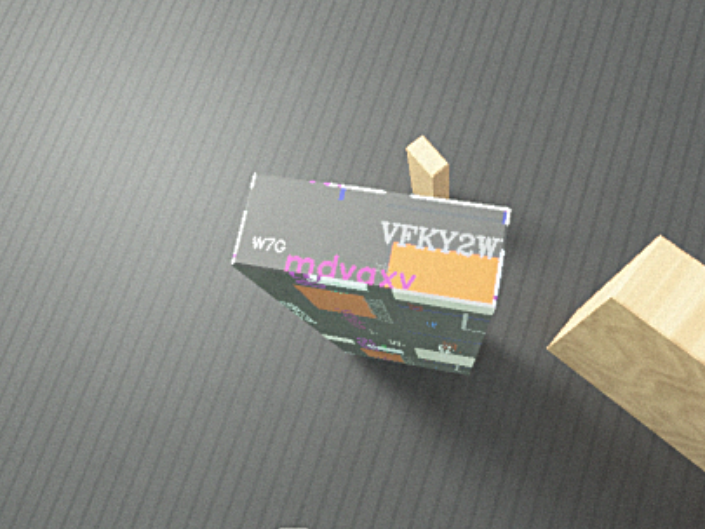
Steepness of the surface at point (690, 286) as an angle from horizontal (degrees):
0°
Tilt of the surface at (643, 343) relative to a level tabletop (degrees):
90°
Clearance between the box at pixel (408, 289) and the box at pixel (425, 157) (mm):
61 mm
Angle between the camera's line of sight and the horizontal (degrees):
71°
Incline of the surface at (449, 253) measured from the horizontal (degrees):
0°
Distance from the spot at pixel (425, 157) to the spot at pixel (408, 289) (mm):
154 mm
